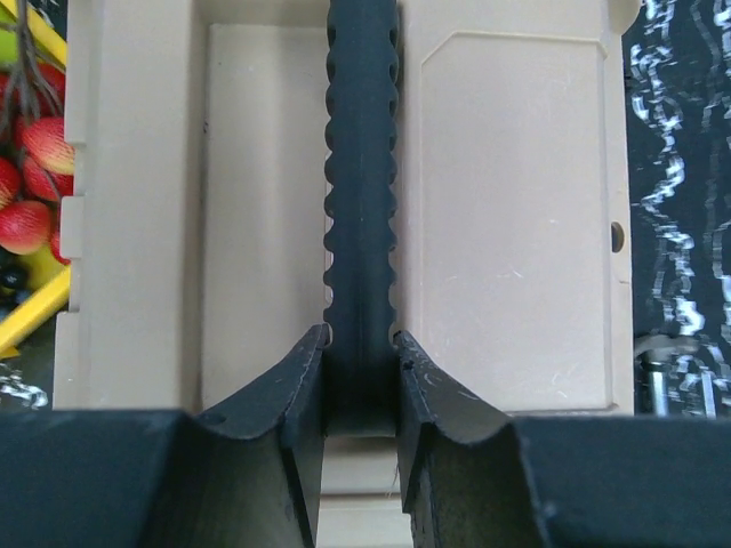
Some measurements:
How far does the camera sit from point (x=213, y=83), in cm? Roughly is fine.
18cm

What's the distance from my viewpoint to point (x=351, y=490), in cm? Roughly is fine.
16cm

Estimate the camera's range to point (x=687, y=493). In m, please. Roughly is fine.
0.03m

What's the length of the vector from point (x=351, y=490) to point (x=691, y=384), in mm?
440mm

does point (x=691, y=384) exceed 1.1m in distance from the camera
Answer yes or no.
no

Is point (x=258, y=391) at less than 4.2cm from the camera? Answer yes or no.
no

